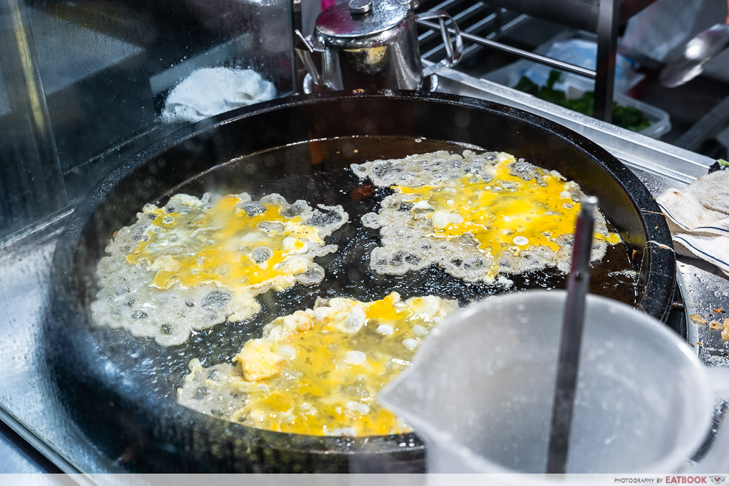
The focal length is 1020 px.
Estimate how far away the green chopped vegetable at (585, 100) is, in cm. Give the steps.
Opposite edges: (521, 76), (651, 122)
Real size ~ 19.4 cm
Apparent size = sqrt((651 - 521)**2 + (122 - 76)**2) = 138 px
Distance from the camera = focal length * real size / apparent size = 1020 * 19.4 / 138 = 143.4 cm
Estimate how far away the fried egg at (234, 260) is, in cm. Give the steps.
Opposite edges: (95, 271), (324, 271)
Real size ~ 19.5 cm
Apparent size = 324 - 95 = 229 px
Distance from the camera = focal length * real size / apparent size = 1020 * 19.5 / 229 = 86.9 cm
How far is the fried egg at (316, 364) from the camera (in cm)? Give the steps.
Opposite edges: (178, 401), (456, 303)
Real size ~ 22.3 cm
Apparent size = sqrt((456 - 178)**2 + (401 - 303)**2) = 295 px
Distance from the camera = focal length * real size / apparent size = 1020 * 22.3 / 295 = 77.1 cm
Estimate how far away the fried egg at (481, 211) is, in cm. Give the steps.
Opposite edges: (352, 170), (583, 194)
Real size ~ 20.7 cm
Apparent size = sqrt((583 - 352)**2 + (194 - 170)**2) = 232 px
Distance from the camera = focal length * real size / apparent size = 1020 * 20.7 / 232 = 91.0 cm
